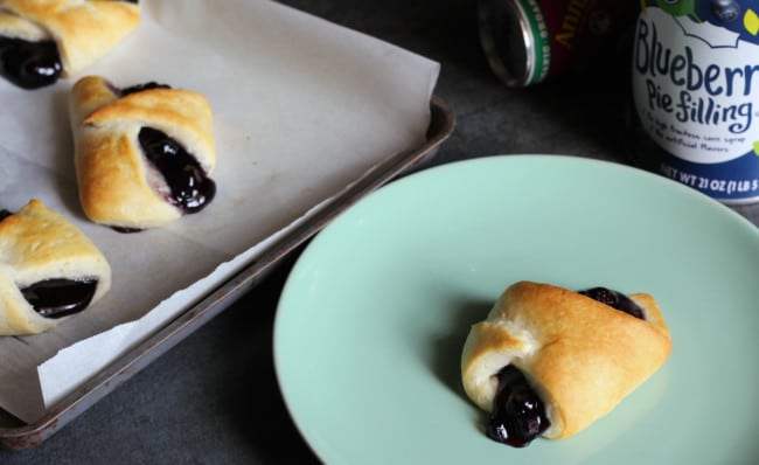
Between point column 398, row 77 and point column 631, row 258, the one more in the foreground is point column 631, row 258.
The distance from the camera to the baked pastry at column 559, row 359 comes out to 55 cm.
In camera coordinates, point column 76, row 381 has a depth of 58 cm.
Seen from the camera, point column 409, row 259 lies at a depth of 64 cm.
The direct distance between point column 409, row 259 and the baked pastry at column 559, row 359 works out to 11 cm.
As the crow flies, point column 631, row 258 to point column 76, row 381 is 25 cm.
